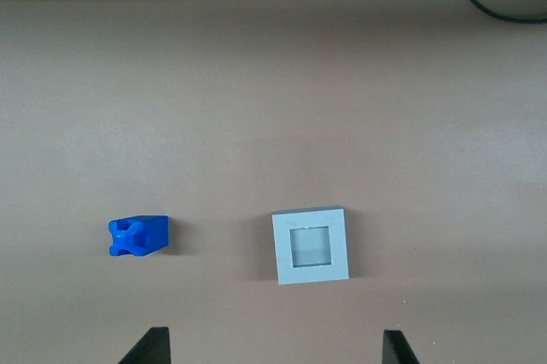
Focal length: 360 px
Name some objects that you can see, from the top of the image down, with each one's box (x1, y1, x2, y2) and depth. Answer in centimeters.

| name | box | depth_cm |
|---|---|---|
| blue plastic block | [272, 206, 349, 284] | 46.9 |
| blue plastic block | [108, 215, 169, 256] | 46.4 |

